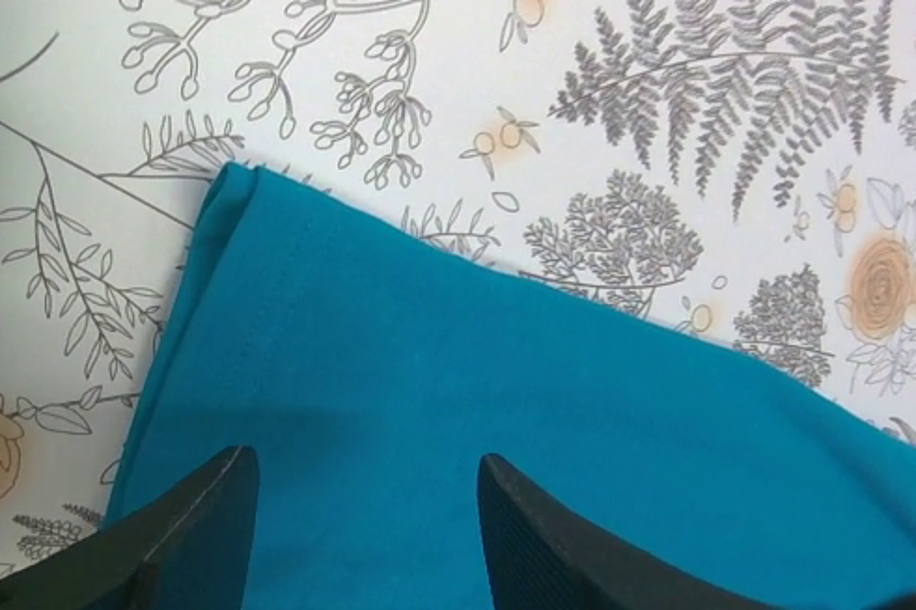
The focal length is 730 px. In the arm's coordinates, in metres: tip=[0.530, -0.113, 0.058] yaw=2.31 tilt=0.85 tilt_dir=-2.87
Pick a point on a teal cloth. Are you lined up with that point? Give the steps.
Teal cloth: pixel (372, 360)
Going straight down, the gripper lands at: (296, 432)
Error right in the image: about 0.020 m
Error up in the image: about 0.017 m
Image right, in the arm's axes = (cos(yaw), sin(yaw)) = (cos(2.31), sin(2.31)) = (-0.674, 0.739)
Image up, in the arm's axes = (-sin(yaw), cos(yaw)) = (-0.739, -0.674)
Move = error right * image right + error up * image up = 0.020 * (-0.674, 0.739) + 0.017 * (-0.739, -0.674) = (-0.026, 0.003) m
Target = tip + move = (0.530, -0.113) + (-0.026, 0.003) = (0.504, -0.110) m
Distance to move = sqrt((-0.026)^2 + 0.003^2) = 0.026 m
Lined up (within 0.02 m)? 0.026 >= 0.02, so no
